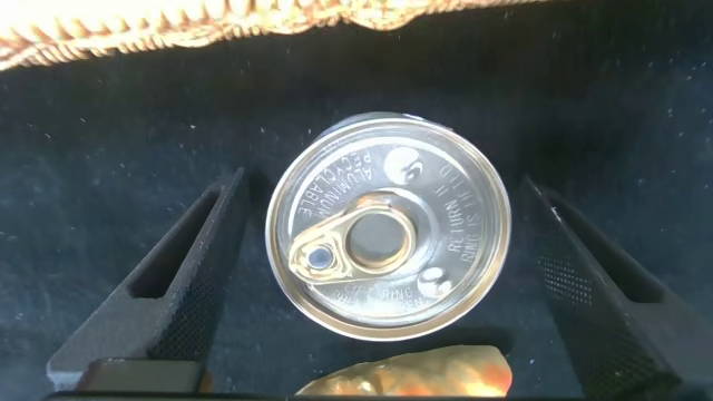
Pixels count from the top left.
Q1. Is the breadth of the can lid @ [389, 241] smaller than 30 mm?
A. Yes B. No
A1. B.

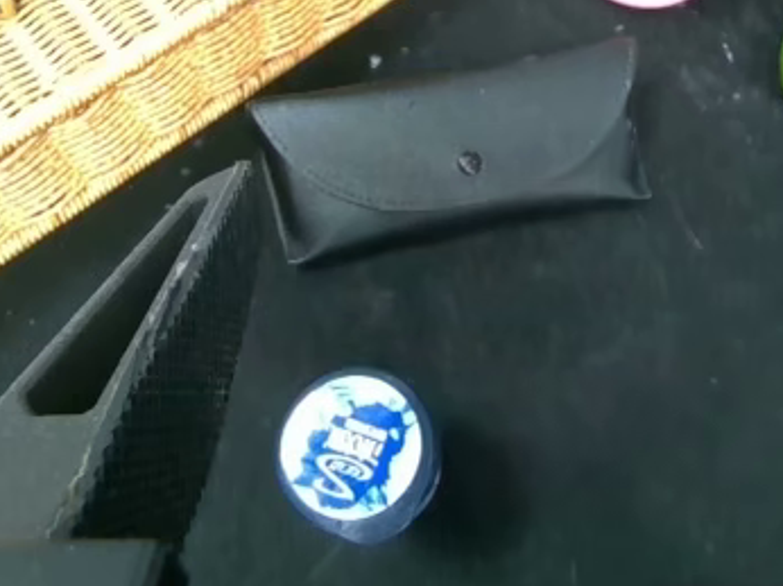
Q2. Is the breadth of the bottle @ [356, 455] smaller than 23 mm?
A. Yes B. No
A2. B.

